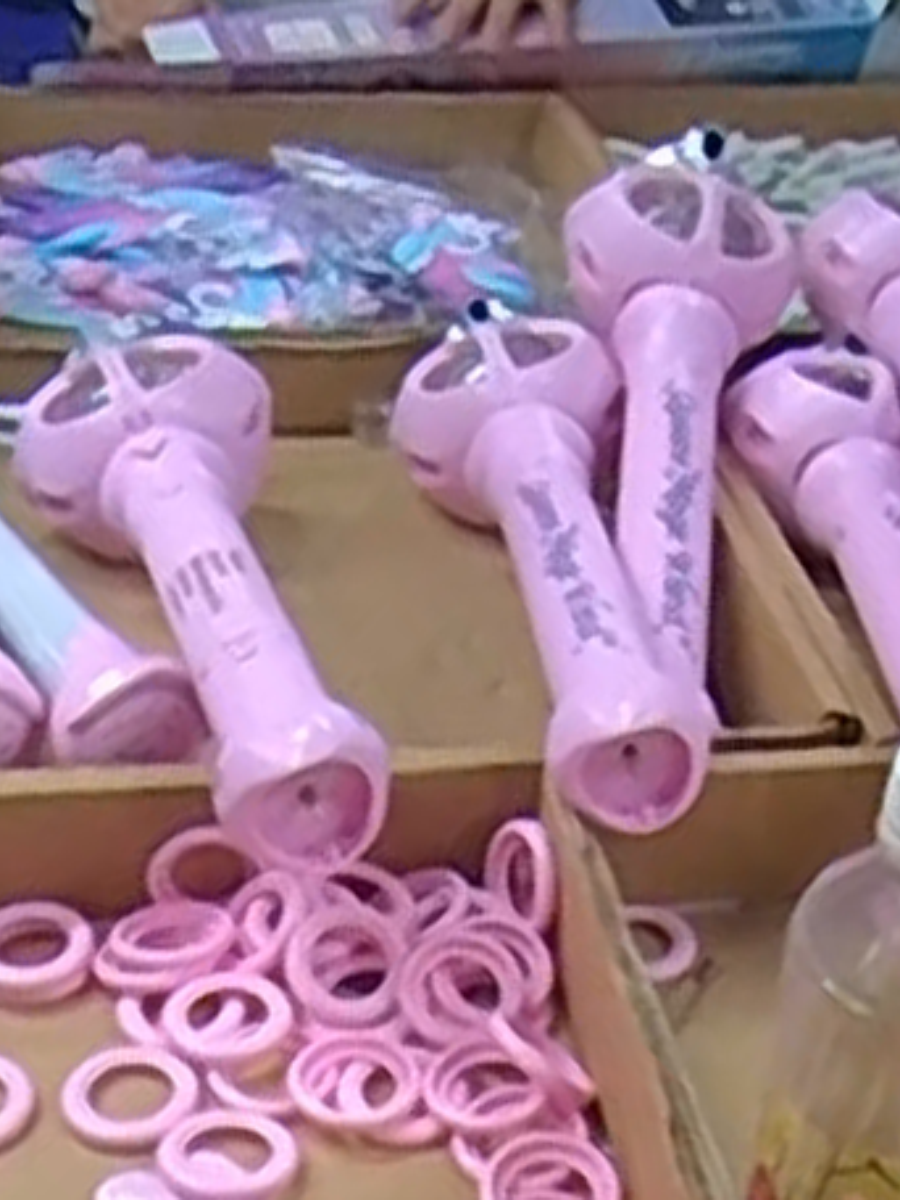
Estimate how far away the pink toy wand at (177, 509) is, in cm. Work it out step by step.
Edges: (112, 342), (282, 865)
True span ≈ 19.5 cm
Span in pixels = sqrt((282 - 112)^2 + (865 - 342)^2) = 550 px
Focal length ≈ 2020 px
Distance = focal length * true span / span in pixels = 2020 * 19.5 / 550 = 71.6 cm
